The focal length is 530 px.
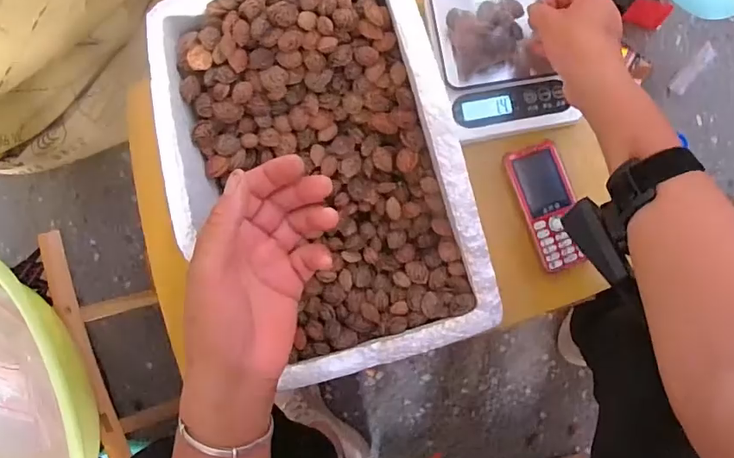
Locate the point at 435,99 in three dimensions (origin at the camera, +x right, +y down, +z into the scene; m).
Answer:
(0.048, -0.092, 0.367)

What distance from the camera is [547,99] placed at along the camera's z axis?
486mm

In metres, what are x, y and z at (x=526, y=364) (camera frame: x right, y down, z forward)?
(0.240, 0.216, 0.782)

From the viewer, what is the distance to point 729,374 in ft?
0.768

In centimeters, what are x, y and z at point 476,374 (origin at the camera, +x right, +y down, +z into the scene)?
(16.4, 23.2, 79.8)

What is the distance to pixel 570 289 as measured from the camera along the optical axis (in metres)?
0.503

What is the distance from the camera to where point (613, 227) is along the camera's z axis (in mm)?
340

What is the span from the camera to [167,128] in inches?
15.05

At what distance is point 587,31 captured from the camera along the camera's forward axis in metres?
0.350

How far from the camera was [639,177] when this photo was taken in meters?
0.306

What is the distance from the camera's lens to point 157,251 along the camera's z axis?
20.98 inches

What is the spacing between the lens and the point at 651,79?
0.793 metres

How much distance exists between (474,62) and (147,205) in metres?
0.370
